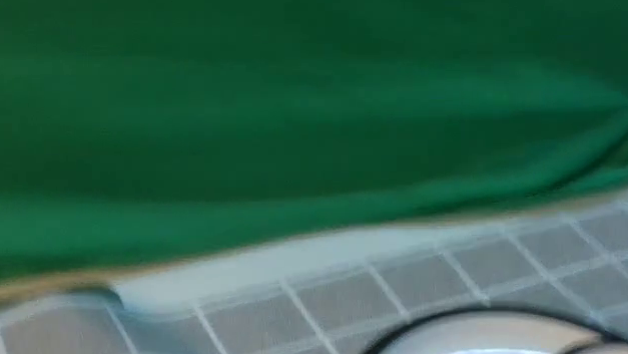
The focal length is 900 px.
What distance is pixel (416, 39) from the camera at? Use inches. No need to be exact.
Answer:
18in
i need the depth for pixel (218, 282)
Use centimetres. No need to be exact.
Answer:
44cm
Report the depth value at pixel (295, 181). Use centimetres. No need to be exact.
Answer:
46cm
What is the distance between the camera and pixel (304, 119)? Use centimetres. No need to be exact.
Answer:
45cm
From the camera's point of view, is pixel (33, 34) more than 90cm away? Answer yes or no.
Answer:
no
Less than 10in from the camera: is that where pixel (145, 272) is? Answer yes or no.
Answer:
no
